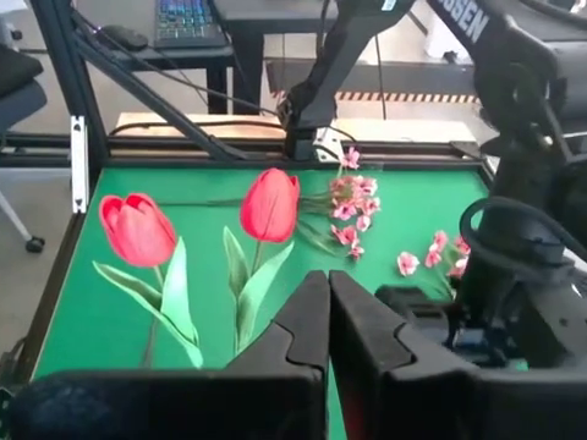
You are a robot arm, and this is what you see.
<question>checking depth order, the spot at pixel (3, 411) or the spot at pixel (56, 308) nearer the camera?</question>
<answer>The spot at pixel (3, 411) is nearer.</answer>
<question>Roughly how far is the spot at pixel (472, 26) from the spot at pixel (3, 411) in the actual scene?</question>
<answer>About 22.0 inches apart.</answer>
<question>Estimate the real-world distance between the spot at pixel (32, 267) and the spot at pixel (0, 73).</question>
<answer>Roughly 28.1 inches.</answer>
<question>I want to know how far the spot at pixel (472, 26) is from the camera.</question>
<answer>Roughly 11.6 inches.</answer>
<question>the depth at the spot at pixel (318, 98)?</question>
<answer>Close to 24.4 inches.</answer>
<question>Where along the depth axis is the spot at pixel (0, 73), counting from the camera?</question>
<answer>The depth is 53.0 inches.</answer>
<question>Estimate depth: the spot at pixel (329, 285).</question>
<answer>3.7 inches, roughly.</answer>
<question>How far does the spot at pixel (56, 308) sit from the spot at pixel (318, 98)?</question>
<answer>Looks like 18.9 inches.</answer>
